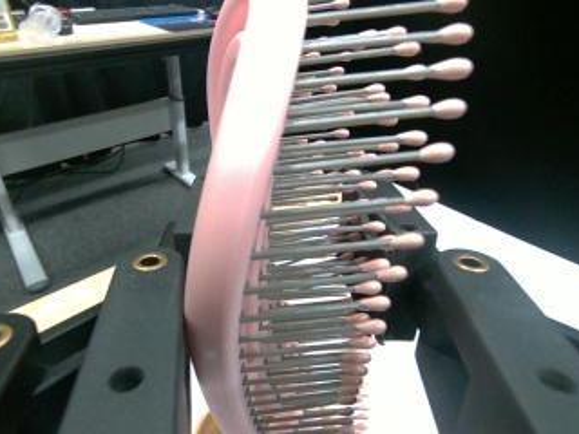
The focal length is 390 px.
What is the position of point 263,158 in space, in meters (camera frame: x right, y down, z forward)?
(-0.004, -0.009, 0.061)

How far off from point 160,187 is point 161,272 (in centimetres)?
182.6

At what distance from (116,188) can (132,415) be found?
1894mm

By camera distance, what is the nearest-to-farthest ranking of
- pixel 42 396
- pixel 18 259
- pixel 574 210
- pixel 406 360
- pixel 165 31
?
pixel 42 396 < pixel 406 360 < pixel 574 210 < pixel 165 31 < pixel 18 259

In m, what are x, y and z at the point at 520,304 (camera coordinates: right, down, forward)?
(0.038, 0.014, 0.067)

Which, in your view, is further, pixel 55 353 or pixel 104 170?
pixel 104 170

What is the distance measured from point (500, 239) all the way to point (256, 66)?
491 mm

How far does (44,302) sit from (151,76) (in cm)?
164.7

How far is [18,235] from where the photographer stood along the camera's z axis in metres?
1.396

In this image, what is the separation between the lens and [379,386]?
0.308 meters

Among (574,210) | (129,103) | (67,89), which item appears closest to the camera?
(574,210)

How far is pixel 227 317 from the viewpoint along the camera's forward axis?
0.065 meters

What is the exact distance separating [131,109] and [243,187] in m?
1.740

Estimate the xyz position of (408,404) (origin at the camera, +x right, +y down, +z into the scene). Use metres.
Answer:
(0.088, 0.140, 0.298)

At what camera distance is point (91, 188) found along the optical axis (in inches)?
68.90

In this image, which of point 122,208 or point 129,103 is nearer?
point 122,208

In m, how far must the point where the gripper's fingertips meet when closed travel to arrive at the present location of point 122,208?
1.688

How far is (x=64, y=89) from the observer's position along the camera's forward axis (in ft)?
5.095

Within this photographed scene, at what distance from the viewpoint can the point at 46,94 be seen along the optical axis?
1511mm

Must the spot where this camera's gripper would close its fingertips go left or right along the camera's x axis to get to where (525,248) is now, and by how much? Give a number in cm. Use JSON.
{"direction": "right", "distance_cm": 27.4}

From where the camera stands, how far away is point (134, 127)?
1652 mm

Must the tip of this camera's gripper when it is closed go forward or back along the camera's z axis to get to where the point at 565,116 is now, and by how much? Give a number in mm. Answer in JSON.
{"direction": "forward", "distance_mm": 480}

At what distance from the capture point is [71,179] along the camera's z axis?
5.939 ft

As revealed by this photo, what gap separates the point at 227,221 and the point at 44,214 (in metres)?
1.815

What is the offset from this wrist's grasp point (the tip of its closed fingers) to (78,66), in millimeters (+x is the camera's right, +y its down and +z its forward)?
(-486, -346, 767)

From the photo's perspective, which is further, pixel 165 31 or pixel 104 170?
pixel 104 170

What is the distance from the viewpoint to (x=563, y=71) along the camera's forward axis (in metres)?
0.567
